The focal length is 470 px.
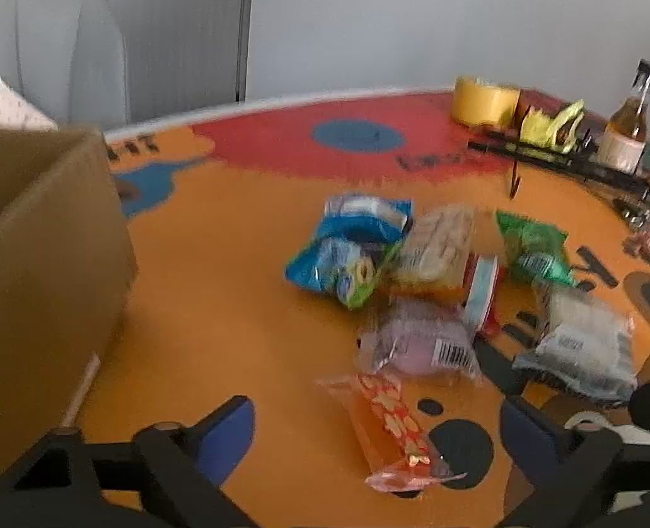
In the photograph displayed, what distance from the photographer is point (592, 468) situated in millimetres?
71

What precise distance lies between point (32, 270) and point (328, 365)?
0.14 meters

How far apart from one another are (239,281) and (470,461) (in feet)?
0.52

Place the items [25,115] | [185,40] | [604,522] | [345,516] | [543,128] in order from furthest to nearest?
[185,40]
[25,115]
[543,128]
[345,516]
[604,522]

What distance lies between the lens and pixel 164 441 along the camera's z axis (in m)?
0.09

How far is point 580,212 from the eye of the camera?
381mm

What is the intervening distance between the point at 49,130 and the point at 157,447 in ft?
0.53

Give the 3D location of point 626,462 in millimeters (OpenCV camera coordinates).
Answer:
(61, 40, 75)

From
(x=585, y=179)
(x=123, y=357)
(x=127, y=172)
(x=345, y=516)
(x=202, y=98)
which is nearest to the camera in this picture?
(x=345, y=516)

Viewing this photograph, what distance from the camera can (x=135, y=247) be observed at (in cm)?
28.8

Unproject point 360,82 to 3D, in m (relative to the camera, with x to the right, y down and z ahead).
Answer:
(0.096, -0.551, 1.345)

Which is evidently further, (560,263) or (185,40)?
(185,40)

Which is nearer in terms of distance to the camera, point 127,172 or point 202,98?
point 127,172

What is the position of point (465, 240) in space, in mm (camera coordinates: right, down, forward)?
(81, -14, 264)

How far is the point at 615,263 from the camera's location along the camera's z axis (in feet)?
1.05

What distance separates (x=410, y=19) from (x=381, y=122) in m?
0.78

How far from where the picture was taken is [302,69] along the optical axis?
5.216ft

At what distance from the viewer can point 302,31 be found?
1520 mm

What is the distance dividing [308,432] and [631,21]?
879 millimetres

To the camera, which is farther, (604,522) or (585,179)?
(585,179)

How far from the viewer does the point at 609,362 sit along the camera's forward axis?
0.19 meters

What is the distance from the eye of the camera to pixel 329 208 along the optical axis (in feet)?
1.00

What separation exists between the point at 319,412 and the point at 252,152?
276mm
